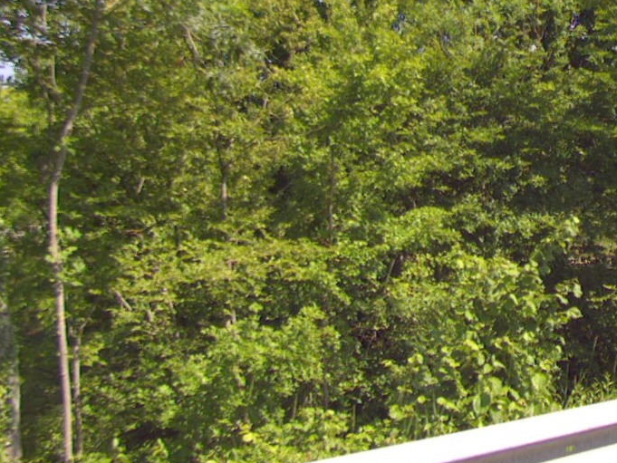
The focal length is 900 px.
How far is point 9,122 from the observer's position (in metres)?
9.34

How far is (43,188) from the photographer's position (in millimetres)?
8851

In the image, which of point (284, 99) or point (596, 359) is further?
point (596, 359)

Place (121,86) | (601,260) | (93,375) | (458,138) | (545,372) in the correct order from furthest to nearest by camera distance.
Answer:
(601,260) → (545,372) → (458,138) → (93,375) → (121,86)

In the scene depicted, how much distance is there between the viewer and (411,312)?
11.1 meters

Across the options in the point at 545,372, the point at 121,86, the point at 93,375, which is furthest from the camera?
the point at 545,372

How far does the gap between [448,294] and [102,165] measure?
13.3ft

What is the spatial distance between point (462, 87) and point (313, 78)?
10.4 ft

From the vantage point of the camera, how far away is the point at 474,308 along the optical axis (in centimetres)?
739

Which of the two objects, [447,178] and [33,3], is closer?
[33,3]

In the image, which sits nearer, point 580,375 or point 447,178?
point 447,178

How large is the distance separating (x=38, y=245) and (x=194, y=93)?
6.77 ft

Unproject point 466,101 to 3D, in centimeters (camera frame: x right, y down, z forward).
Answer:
(232, -182, 1294)

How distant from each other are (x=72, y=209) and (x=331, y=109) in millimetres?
3136

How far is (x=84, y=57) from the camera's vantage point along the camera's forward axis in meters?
8.80

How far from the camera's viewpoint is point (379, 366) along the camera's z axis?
12236 millimetres

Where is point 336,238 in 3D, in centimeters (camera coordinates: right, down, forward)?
(37, 8, 1066)

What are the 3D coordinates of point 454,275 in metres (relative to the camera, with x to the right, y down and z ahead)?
(1.97, 0.57, 11.90)

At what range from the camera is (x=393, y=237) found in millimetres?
10181

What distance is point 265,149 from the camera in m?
11.5

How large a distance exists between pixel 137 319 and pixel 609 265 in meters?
8.90

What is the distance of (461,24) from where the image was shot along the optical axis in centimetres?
1732

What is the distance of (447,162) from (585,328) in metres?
5.71
